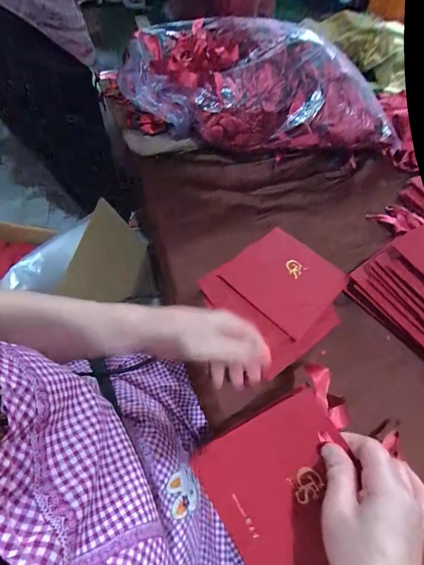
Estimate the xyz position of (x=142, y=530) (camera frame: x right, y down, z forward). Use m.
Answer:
(-0.049, 0.173, 0.218)

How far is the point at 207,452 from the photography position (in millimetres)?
347

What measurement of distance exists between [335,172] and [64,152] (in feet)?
3.281

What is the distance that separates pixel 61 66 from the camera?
0.657m

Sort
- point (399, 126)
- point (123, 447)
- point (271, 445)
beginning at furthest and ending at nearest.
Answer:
point (399, 126), point (271, 445), point (123, 447)

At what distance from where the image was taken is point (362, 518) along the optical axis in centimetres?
21.3

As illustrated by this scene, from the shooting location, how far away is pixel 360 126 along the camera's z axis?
1.865 ft

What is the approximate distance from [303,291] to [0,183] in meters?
1.426

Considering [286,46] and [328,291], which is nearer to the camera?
[328,291]

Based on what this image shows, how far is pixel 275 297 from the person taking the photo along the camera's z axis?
1.418 feet

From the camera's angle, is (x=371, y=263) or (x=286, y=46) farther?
(x=286, y=46)

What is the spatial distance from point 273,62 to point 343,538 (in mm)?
641

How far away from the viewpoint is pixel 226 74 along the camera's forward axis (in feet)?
1.679

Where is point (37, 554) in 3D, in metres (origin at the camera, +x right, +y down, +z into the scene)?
(-0.083, 0.129, 0.148)

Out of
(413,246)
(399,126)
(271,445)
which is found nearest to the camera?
(271,445)

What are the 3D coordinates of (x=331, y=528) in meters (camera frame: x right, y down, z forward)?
(0.083, 0.171, 0.217)

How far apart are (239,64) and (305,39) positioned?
12.8cm

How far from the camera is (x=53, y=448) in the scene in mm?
198

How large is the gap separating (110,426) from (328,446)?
0.186 meters

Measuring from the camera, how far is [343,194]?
0.574m

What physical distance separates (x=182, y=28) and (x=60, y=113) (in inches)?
19.25

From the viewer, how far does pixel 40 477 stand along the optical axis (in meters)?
0.181

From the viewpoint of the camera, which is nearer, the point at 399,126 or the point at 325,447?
the point at 325,447
